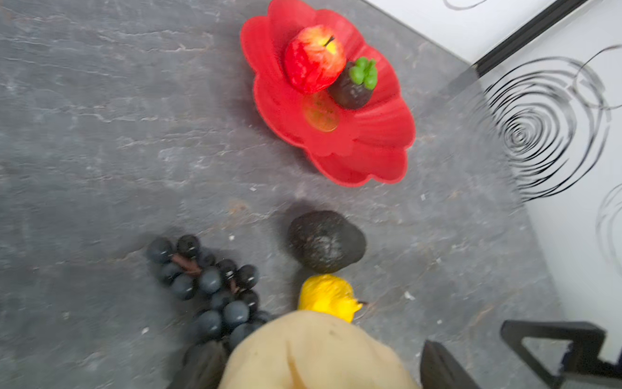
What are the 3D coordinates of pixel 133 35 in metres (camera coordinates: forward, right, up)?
(0.316, -0.178, 0.150)

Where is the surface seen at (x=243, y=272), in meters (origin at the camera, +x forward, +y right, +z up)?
(0.258, -0.053, -0.058)

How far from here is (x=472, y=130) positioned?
2.127 feet

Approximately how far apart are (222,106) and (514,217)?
0.58 meters

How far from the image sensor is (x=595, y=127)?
2.011 ft

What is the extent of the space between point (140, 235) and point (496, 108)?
0.86 meters

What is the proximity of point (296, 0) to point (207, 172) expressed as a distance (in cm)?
24.1

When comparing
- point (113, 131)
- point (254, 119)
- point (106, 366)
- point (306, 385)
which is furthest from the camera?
point (254, 119)

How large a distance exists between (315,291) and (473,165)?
18.23 inches

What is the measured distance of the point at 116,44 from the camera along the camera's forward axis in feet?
1.00

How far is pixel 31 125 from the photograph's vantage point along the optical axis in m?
0.25

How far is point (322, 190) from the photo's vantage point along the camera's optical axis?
1.236ft

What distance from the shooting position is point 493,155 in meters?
0.66

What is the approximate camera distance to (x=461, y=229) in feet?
1.64

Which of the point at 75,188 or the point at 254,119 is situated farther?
the point at 254,119

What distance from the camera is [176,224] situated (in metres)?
0.28

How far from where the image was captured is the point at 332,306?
27.5 centimetres

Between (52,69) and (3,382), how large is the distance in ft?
0.71

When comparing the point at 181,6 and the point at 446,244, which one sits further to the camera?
the point at 446,244

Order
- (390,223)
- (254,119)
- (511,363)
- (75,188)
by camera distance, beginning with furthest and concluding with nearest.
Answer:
(511,363) → (390,223) → (254,119) → (75,188)

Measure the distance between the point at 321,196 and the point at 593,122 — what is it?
0.63 meters

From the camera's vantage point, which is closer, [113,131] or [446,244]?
[113,131]

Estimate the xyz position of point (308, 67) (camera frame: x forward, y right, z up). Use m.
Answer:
(0.370, -0.002, 0.143)
